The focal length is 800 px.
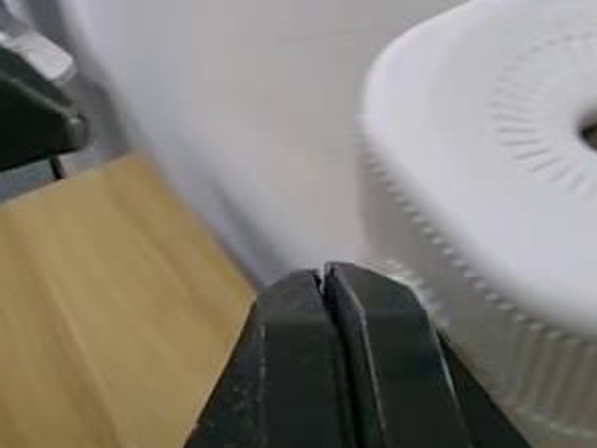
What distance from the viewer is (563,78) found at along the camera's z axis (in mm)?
99

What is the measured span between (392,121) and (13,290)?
0.442m

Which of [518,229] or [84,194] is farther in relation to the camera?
[84,194]

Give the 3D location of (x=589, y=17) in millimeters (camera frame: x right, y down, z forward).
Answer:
(39, -28, 108)

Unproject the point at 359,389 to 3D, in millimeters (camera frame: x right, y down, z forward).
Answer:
(5, 15, 71)

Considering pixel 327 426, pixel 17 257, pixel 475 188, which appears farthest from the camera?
pixel 17 257

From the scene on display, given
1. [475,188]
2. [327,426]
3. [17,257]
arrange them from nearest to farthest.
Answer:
[327,426], [475,188], [17,257]

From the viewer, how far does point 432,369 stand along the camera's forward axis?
2.82 inches

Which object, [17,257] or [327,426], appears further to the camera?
[17,257]

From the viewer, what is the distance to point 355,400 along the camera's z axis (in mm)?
71

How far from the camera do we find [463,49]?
0.333 feet

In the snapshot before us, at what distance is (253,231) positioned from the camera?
0.476 meters

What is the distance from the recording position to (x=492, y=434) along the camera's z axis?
0.069 metres

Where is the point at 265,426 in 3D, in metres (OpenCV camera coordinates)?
(-0.003, 0.017, 0.066)

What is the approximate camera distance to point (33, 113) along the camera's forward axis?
0.139 metres

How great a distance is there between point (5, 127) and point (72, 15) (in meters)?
0.615

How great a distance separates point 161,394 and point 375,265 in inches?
12.71

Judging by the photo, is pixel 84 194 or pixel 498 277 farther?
pixel 84 194

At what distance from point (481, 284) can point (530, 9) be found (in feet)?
0.145

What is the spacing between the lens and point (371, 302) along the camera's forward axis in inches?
3.04

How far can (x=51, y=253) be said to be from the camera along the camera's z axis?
0.516m

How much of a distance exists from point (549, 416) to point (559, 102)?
0.037m
